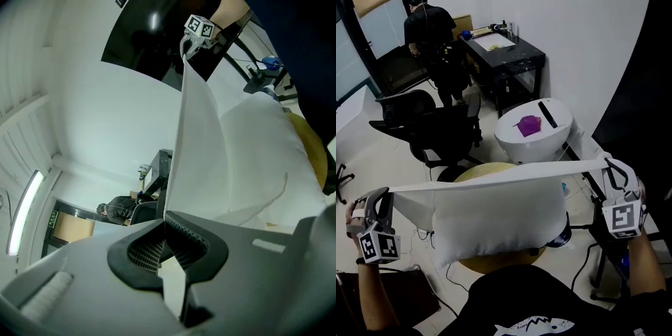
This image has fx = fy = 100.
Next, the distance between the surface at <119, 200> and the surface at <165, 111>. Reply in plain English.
~1.40 m
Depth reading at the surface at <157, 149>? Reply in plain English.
The surface at <157, 149> sits about 1.54 m away.
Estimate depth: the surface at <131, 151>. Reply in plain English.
1.55 m, roughly.
